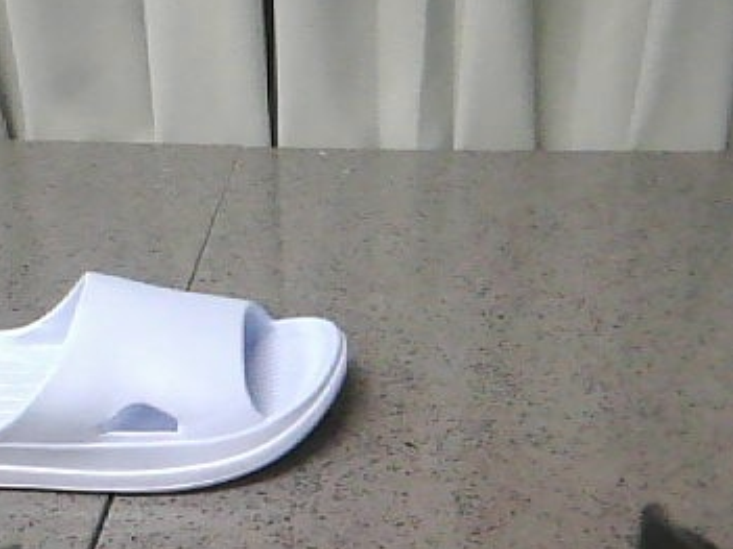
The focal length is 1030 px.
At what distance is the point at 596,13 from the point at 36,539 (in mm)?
530

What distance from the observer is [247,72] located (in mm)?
743

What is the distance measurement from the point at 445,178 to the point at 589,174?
0.328ft

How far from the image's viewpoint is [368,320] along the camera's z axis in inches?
21.53

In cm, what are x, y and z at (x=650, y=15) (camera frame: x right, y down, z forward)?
(19.0, -17.3, 72.2)

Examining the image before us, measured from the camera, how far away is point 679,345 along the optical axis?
529mm

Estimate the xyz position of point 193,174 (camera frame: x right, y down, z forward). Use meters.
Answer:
(-0.122, -0.070, 0.720)

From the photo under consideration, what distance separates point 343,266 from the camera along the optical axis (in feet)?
1.98

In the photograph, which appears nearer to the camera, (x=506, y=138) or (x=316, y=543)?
(x=316, y=543)

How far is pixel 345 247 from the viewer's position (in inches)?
24.46

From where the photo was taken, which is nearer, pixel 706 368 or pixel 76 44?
pixel 706 368

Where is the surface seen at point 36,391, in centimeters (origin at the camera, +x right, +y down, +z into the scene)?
(-13.1, 4.6, 40.1)

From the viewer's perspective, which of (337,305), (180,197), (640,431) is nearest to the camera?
(640,431)

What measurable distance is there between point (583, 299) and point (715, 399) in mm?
102

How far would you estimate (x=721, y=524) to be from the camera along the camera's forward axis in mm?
409

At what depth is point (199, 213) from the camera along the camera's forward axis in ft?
2.17

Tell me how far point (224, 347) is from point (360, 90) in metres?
0.36

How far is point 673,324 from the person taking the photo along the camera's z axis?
0.55 m

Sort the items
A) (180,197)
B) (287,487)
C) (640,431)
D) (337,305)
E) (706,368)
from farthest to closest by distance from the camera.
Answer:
(180,197)
(337,305)
(706,368)
(640,431)
(287,487)

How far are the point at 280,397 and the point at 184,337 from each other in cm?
4.9

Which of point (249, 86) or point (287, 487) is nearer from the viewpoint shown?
point (287, 487)

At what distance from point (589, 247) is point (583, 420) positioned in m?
0.18

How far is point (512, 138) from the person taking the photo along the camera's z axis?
0.77 meters
